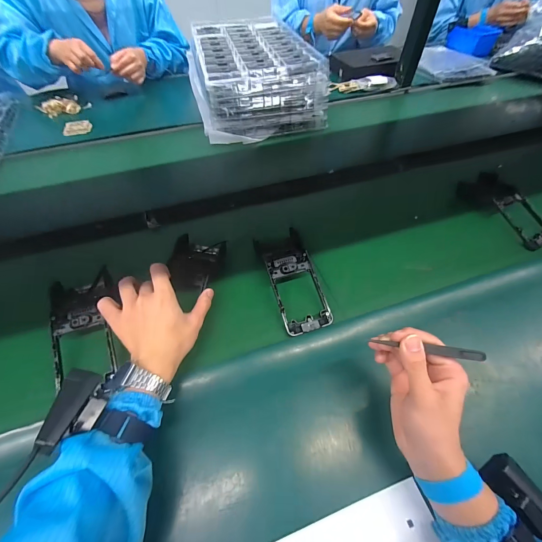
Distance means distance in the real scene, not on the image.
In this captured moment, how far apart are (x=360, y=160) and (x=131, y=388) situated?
1.136 m

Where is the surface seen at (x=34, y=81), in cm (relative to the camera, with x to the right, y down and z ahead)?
(-67.8, -54.4, 83.3)

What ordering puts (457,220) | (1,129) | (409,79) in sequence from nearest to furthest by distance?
(457,220), (1,129), (409,79)

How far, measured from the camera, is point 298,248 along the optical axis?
488 mm

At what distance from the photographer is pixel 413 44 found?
0.811m

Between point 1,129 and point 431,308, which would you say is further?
point 1,129

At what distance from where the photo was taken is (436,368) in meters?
0.290

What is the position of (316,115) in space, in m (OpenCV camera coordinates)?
(0.119, -0.404, 0.752)

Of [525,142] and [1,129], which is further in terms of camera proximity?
[525,142]

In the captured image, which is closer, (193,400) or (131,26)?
(193,400)

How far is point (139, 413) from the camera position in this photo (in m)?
0.290

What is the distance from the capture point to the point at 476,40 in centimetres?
101.8

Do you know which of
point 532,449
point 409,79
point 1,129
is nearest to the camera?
point 532,449

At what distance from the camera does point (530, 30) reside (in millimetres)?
956

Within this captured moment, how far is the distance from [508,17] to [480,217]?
3.991 feet

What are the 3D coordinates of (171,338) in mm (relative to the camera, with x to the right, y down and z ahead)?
(-121, 82, 354)

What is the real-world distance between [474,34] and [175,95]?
1.076m

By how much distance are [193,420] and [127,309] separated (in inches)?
6.16

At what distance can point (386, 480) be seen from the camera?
327 mm

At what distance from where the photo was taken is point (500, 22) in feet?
3.852

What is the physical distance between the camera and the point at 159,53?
35.63 inches

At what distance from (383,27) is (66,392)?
143.7cm

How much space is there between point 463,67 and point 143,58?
1009 mm
